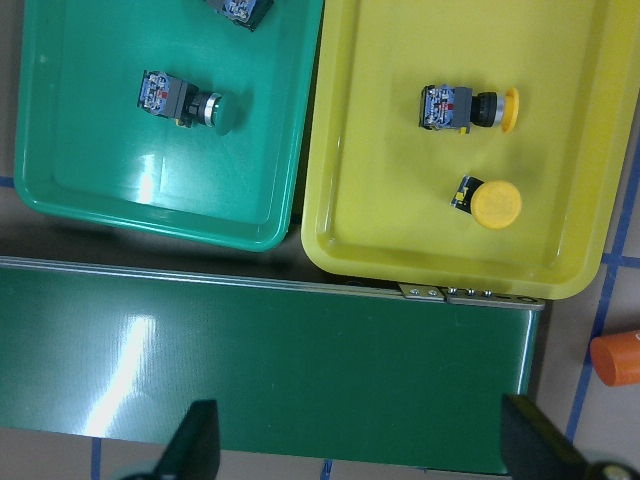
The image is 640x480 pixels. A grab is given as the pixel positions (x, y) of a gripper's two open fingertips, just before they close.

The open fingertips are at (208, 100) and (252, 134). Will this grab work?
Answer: No

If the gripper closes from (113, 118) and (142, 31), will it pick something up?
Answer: No

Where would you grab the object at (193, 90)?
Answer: [[183, 138], [201, 74]]

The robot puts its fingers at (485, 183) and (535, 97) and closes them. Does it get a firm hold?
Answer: No

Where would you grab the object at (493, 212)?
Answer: [[471, 234], [499, 167]]

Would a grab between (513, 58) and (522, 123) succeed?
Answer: No

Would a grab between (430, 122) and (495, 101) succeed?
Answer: No

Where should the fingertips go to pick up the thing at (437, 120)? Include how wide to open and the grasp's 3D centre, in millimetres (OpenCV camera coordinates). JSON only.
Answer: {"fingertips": [[458, 145], [467, 77]], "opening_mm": 59, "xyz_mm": [121, -110, 407]}

